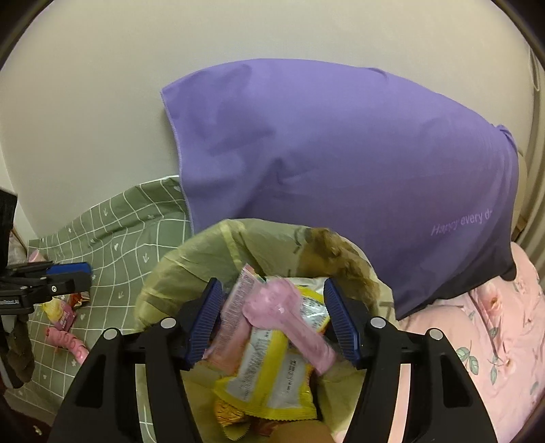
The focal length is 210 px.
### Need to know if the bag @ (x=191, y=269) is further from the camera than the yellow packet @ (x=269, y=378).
Yes

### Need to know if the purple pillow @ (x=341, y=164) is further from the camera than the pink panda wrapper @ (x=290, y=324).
Yes

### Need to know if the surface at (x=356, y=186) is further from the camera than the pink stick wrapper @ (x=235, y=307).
Yes

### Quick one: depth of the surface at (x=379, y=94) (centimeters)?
23.6 cm

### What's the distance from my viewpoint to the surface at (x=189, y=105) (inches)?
9.6 in

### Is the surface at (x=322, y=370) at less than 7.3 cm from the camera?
No

